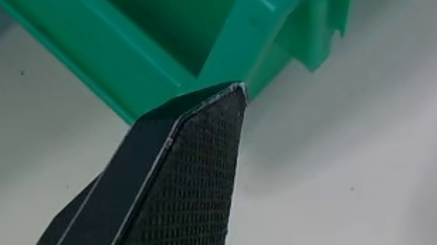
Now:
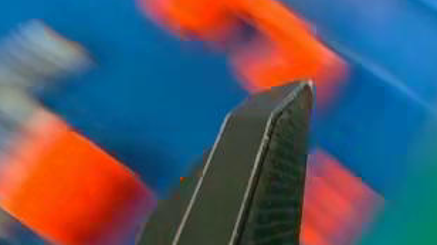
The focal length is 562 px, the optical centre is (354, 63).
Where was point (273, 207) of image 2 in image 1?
on the gripper
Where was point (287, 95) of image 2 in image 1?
on the gripper
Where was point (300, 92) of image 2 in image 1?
on the gripper
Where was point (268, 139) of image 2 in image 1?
on the gripper
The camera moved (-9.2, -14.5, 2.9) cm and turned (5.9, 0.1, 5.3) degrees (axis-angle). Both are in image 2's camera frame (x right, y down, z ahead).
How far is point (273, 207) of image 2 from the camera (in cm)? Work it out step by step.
Match in image 1: it moves with the camera, so can't triangulate
Depth by eye ≈ 7.1 cm
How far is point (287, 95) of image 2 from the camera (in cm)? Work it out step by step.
Match in image 1: it moves with the camera, so can't triangulate
Depth by eye ≈ 8.6 cm
